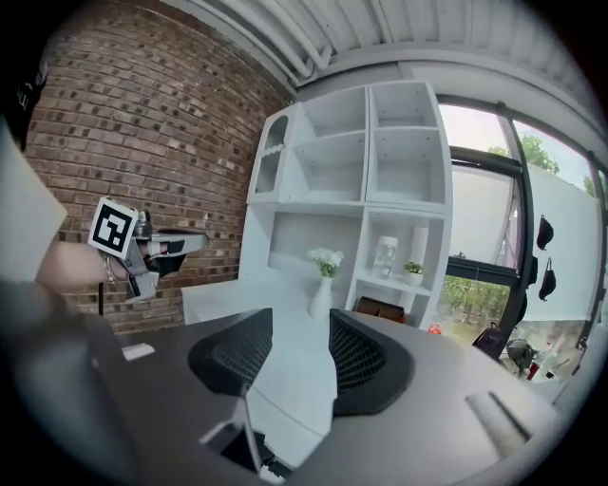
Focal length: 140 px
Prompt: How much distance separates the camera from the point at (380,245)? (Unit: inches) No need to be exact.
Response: 19

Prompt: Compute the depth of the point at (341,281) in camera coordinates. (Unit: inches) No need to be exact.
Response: 32

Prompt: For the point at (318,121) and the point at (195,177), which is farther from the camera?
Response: point at (318,121)

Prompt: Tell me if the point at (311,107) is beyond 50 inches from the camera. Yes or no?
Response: No.

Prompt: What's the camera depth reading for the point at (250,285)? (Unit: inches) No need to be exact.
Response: 34

